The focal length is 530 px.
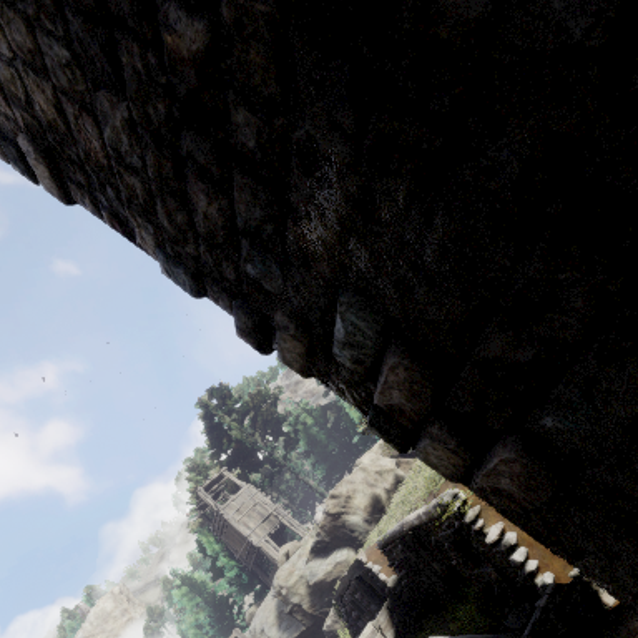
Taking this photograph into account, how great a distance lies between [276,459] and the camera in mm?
43164

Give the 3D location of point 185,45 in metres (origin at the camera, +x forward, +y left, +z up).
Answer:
(2.74, 0.63, 1.29)

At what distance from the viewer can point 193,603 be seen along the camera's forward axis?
172 ft

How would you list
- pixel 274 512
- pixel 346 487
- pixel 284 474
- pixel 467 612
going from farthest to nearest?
pixel 284 474
pixel 274 512
pixel 346 487
pixel 467 612

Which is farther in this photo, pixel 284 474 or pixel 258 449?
pixel 284 474

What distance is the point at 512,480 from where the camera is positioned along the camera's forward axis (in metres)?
3.05

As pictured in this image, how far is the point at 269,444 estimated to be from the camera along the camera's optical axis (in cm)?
4751

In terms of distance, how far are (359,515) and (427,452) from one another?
2590 cm

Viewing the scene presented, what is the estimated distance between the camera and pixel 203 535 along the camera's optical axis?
46705 millimetres

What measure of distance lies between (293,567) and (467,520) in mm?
22227

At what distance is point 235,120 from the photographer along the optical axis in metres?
2.83

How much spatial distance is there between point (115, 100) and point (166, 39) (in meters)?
0.84

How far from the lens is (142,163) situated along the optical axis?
3.75 meters

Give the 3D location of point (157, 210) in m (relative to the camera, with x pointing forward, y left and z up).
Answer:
(4.04, 1.17, 0.76)

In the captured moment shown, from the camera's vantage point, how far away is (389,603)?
16.2 meters

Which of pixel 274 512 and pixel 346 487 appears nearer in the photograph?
pixel 346 487

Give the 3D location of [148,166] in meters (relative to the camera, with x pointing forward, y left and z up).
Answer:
(3.72, 1.12, 0.98)

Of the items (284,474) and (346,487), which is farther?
(284,474)

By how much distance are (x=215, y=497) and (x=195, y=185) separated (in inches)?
1613

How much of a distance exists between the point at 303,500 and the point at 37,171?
67916mm

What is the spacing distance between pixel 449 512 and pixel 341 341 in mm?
7375

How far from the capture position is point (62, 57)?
141 inches

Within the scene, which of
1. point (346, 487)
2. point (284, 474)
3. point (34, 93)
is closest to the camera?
point (34, 93)
